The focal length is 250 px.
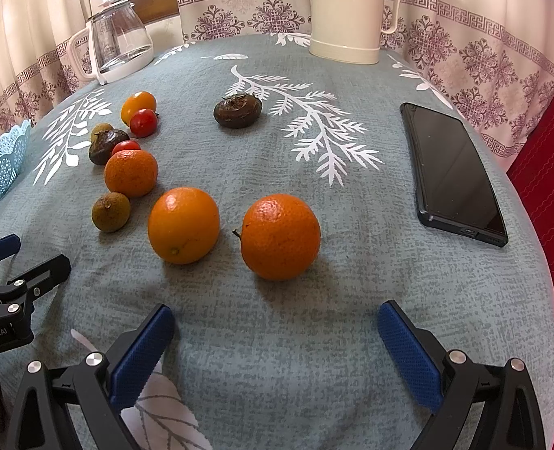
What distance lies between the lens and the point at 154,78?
0.329 meters

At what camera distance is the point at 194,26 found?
464 mm

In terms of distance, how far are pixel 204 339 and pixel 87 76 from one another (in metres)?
0.609

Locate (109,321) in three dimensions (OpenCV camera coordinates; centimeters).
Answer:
(-8.7, 4.9, 10.2)

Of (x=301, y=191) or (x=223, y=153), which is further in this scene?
(x=223, y=153)

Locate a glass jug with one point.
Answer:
(121, 45)

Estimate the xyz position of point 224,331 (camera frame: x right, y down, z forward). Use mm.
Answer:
(-23, 47, 101)

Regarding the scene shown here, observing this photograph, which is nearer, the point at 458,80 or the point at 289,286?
the point at 289,286

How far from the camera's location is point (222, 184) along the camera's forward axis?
0.161 m

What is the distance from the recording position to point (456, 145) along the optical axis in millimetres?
176

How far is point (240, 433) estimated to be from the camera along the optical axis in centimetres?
7.3

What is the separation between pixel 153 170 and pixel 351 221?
0.429ft

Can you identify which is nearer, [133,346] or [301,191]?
[133,346]

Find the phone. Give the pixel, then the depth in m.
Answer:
(452, 173), 0.154 m

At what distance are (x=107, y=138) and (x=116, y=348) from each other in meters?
0.198

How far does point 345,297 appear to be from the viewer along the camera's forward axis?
0.361 ft

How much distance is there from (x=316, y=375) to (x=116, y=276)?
11.5 centimetres

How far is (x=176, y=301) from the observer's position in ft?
0.359

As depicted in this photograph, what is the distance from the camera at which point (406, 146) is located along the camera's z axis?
7.26 inches
